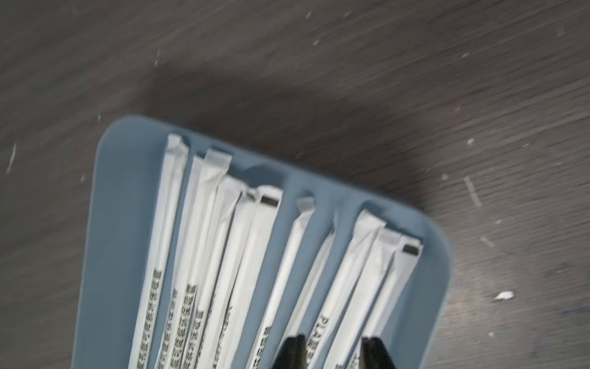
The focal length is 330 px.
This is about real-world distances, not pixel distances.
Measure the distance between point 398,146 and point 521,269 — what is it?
0.293 feet

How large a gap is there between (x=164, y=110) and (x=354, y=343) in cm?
17.8

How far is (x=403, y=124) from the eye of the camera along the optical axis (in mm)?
170

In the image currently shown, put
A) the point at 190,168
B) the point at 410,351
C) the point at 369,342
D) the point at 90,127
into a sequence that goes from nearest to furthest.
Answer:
1. the point at 369,342
2. the point at 410,351
3. the point at 190,168
4. the point at 90,127

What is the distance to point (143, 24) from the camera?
216 millimetres

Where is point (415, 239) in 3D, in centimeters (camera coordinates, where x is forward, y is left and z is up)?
(17.6, -6.7, -2.8)

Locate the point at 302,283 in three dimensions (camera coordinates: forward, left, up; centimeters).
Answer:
(20.7, -0.6, -5.6)

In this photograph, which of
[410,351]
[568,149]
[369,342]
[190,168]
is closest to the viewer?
[369,342]

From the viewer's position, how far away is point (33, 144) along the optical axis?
0.268 meters

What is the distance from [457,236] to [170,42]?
7.87 inches

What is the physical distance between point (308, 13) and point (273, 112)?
55 mm

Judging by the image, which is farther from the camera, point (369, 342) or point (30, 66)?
point (30, 66)

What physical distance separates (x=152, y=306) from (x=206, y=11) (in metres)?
0.176

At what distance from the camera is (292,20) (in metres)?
0.182

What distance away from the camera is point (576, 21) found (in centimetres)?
13.3

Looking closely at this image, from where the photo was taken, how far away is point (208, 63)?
0.674ft

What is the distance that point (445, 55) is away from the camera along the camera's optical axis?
0.156m

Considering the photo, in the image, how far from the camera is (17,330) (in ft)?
1.029

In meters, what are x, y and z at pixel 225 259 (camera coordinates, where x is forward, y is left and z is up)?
(0.212, 0.040, -0.042)

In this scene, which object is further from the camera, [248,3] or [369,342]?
[248,3]

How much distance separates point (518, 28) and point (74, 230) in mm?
311

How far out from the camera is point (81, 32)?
0.234 meters

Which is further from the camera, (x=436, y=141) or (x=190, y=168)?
(x=190, y=168)
